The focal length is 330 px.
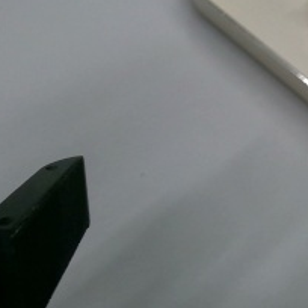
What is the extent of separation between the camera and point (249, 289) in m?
0.125

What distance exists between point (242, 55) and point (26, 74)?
0.118m

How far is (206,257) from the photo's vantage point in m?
0.131

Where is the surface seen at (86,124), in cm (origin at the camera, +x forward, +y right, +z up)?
(16.2, -3.2, 1.4)

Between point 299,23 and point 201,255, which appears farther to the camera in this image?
point 299,23

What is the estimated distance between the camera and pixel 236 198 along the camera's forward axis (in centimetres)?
14.3

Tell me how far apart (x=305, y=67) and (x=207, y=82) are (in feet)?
0.187

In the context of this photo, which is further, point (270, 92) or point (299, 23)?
point (299, 23)

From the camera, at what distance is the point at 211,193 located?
144mm

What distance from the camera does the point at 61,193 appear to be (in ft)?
0.274

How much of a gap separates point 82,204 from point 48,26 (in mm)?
137

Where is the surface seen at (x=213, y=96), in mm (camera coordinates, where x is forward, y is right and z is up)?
(170, 32, 30)

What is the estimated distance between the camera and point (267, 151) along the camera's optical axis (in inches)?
6.05

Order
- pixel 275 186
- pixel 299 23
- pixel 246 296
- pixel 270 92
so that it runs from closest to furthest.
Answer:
1. pixel 246 296
2. pixel 275 186
3. pixel 270 92
4. pixel 299 23

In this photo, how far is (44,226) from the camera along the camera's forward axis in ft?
0.249

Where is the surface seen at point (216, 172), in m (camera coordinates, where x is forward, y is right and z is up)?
(0.149, 0.029, -0.009)

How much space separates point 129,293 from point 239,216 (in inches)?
2.15

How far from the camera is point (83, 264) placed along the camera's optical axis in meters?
0.131

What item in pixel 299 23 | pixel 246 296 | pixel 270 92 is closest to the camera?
pixel 246 296

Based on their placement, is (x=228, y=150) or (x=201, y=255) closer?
(x=201, y=255)

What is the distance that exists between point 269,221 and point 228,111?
0.194 ft

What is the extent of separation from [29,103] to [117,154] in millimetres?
53

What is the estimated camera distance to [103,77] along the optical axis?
0.578 ft
